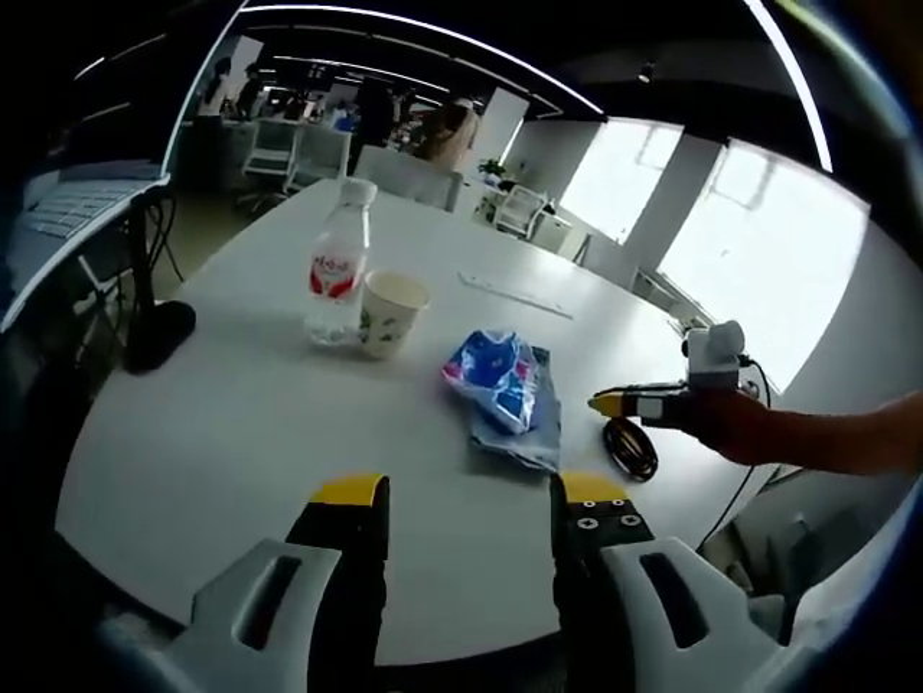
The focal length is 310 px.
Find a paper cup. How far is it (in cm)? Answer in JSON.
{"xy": [390, 312], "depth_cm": 28.4}
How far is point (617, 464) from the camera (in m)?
0.347
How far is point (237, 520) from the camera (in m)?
0.136
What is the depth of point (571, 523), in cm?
7.5
